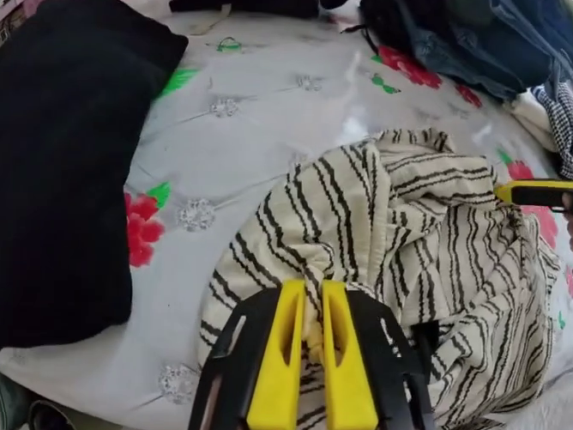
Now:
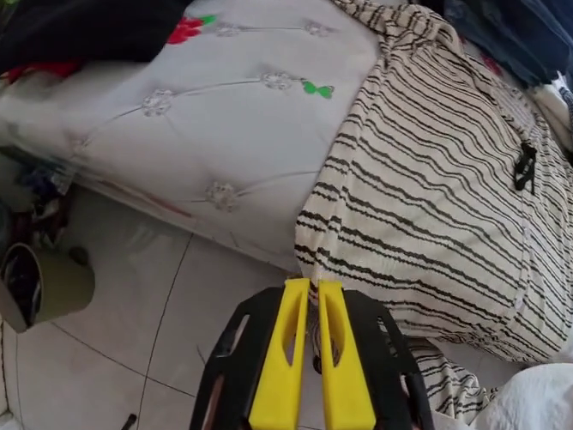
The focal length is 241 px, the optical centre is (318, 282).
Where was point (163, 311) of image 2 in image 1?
hidden
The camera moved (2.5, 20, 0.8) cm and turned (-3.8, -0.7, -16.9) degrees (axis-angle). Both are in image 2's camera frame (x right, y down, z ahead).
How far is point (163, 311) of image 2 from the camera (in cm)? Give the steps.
Same point in image 1: hidden, so can't triangulate
Depth: about 79.0 cm
